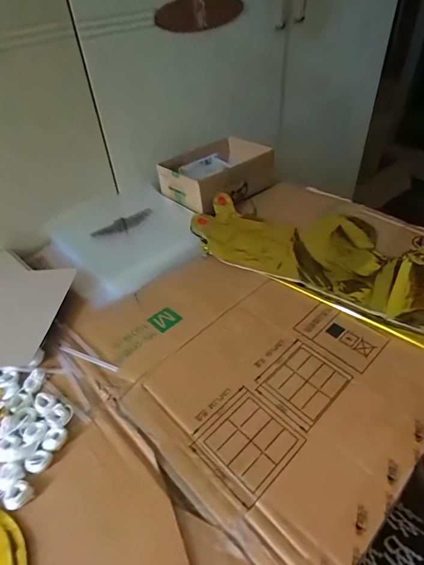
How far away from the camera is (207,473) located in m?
0.319

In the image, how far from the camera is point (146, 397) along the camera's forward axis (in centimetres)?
37.4

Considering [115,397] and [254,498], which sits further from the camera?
[115,397]

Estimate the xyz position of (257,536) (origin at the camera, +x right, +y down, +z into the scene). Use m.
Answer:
(0.037, 0.202, 0.285)

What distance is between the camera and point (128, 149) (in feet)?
2.108

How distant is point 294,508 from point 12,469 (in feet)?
0.811

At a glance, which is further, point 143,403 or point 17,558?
point 143,403

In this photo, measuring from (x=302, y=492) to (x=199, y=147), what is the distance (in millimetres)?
619

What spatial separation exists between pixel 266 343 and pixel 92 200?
45.7cm

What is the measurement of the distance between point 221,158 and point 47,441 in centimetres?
61.3

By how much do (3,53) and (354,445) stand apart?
0.683 m

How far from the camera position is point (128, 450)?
0.333 meters

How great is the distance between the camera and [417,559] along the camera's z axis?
1.419ft

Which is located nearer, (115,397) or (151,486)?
(151,486)

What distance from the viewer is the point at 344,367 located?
39.3 centimetres

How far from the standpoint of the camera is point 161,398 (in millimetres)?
374

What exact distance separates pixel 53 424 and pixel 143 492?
11.3cm

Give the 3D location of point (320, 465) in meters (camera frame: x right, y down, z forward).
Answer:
(0.097, 0.165, 0.322)

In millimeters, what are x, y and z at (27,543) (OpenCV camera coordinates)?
(-146, 207, 284)

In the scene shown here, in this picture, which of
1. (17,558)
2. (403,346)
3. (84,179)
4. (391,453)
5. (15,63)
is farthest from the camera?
(84,179)

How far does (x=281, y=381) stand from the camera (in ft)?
1.255

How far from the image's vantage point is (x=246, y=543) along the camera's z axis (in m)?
0.282

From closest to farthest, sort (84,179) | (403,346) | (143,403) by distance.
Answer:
1. (143,403)
2. (403,346)
3. (84,179)
